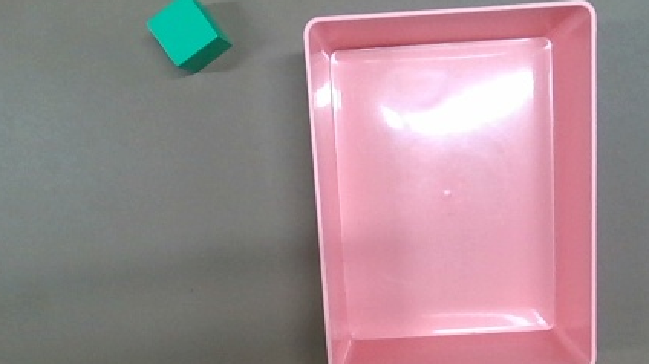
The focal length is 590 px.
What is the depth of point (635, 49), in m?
0.572
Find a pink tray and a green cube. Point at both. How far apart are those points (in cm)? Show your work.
Pink tray: pixel (455, 115), depth ≈ 58.9 cm
Green cube: pixel (185, 31), depth ≈ 53.7 cm
Difference across the image ≈ 26.0 cm
Depth difference = 58.9 - 53.7 = 5.2 cm
Distance = sqrt(difference across the image^2 + depth difference^2) = sqrt(26.0^2 + 5.2^2) = 26.5 cm
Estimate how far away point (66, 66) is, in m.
0.592
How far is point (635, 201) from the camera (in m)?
0.598
